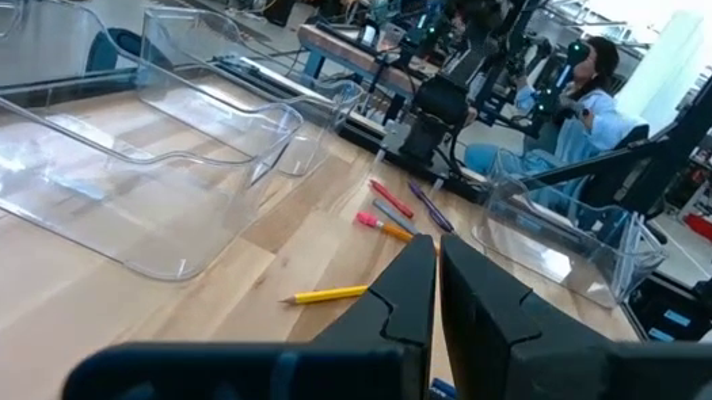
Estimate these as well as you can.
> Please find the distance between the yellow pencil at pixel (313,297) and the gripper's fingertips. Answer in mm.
268 mm.
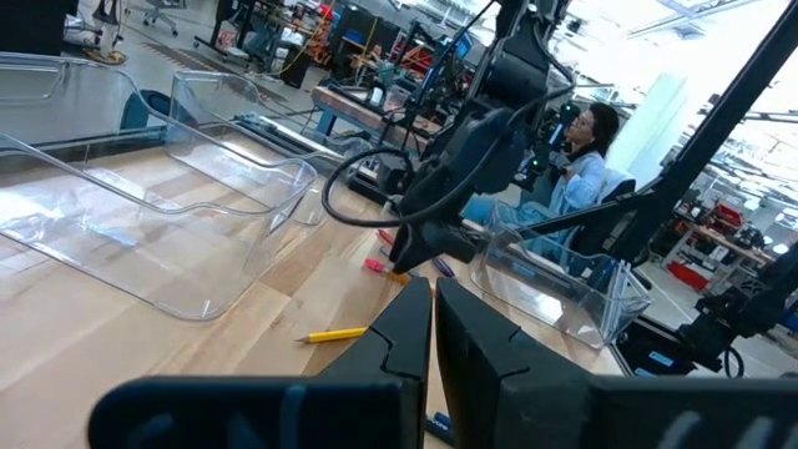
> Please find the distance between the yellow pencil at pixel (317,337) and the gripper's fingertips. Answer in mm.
263 mm.
